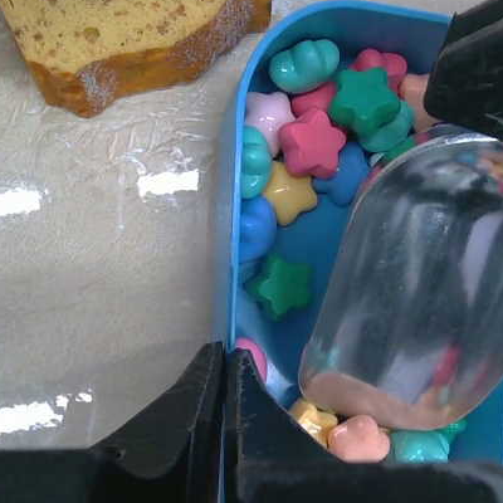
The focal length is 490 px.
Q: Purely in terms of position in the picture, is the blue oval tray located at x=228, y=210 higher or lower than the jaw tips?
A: higher
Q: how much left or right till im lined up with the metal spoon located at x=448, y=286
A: 6.2 centimetres right
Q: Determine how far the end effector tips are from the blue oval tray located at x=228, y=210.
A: 4.5 centimetres
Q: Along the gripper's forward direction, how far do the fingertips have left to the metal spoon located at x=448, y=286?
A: 0.7 centimetres
